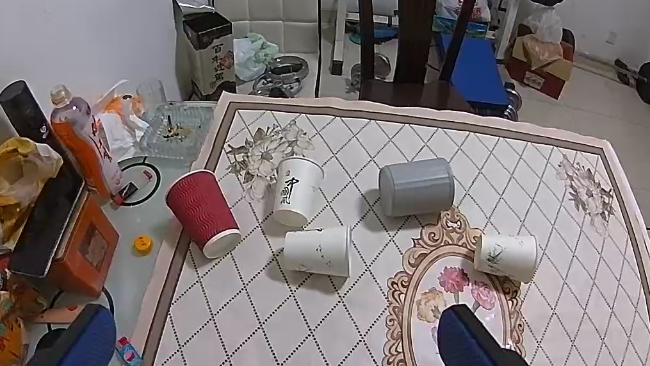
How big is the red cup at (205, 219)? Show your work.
True size ≈ 12.9 cm
Opposite edges: (183, 175), (223, 255)
Size in the image = √((223 - 183)² + (255 - 175)²) = 89 px
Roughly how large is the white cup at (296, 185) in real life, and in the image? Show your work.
True size ≈ 10.6 cm
Opposite edges: (286, 226), (304, 157)
Size in the image = √((304 - 286)² + (226 - 157)²) = 71 px
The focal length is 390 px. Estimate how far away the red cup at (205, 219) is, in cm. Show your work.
Distance = focal length × true size / size in the image = 390 × 12.9 / 89 = 56.5 cm
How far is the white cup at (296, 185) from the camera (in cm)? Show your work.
Distance = focal length × true size / size in the image = 390 × 10.6 / 71 = 58.2 cm
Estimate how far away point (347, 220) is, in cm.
60.1
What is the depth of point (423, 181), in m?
0.543
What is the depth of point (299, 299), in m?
0.528
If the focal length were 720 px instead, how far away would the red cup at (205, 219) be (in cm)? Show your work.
Distance = focal length × true size / size in the image = 720 × 12.9 / 89 = 104.4 cm
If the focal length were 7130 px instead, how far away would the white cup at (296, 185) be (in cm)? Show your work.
Distance = focal length × true size / size in the image = 7130 × 10.6 / 71 = 1064.5 cm
